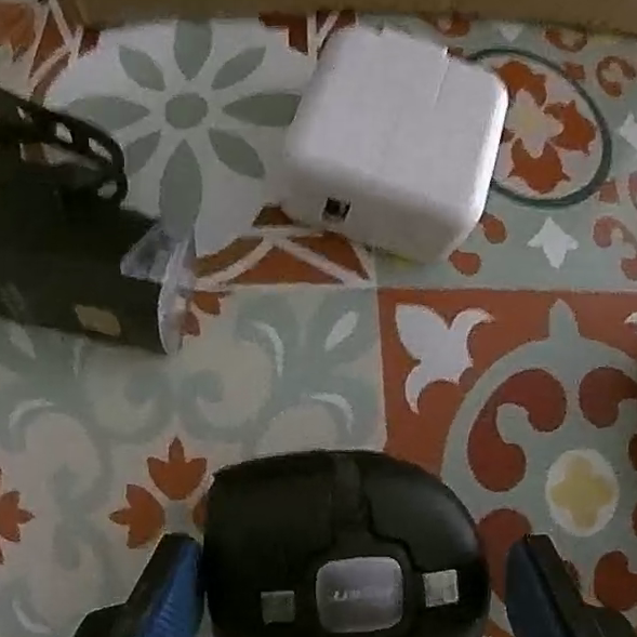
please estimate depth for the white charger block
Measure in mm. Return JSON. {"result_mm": 130}
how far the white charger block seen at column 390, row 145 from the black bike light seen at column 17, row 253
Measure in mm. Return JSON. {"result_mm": 78}
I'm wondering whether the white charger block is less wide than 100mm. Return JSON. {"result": true}
